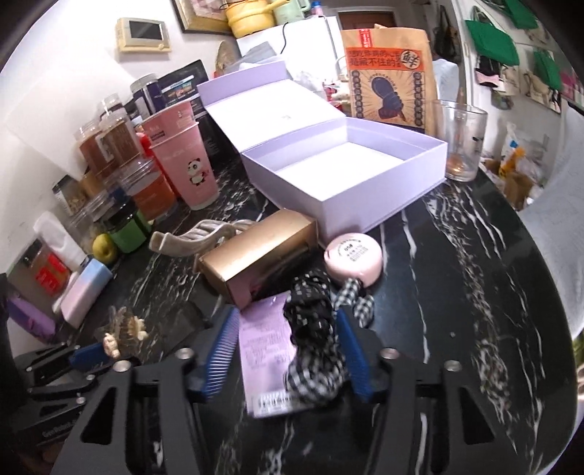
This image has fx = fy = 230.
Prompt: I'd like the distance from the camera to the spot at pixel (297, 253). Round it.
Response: 20cm

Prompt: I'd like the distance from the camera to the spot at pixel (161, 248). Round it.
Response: 16cm

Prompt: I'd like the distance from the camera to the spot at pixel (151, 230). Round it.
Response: 36cm

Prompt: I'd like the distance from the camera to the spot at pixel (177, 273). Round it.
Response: 25cm

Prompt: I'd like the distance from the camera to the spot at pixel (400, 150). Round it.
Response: 31cm

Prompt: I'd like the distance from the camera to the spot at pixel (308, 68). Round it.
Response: 83cm

